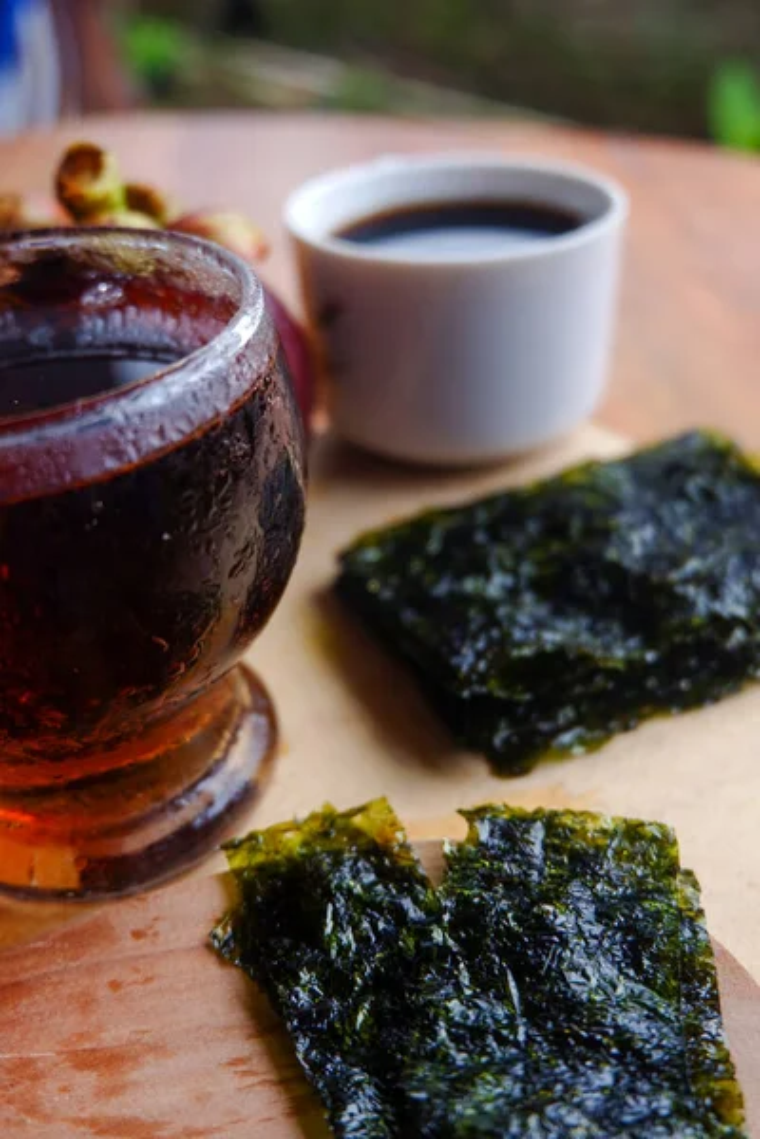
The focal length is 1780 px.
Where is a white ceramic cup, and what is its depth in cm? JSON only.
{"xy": [460, 310], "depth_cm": 37.2}
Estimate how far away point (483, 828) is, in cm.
29.6
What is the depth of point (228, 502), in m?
0.280
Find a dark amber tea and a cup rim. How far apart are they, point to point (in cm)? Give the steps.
Dark amber tea: at (460, 226), depth ≈ 40.3 cm
Cup rim: at (455, 162), depth ≈ 41.0 cm
Offset across the image ≈ 1.6 cm
Depth offset = 41.0 - 40.3 = 0.7 cm
Total distance = sqrt(offset across the image^2 + depth offset^2) = sqrt(1.6^2 + 0.7^2) = 1.7 cm
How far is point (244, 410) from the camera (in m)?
0.280
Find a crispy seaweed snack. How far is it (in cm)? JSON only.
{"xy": [589, 978], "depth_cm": 27.5}
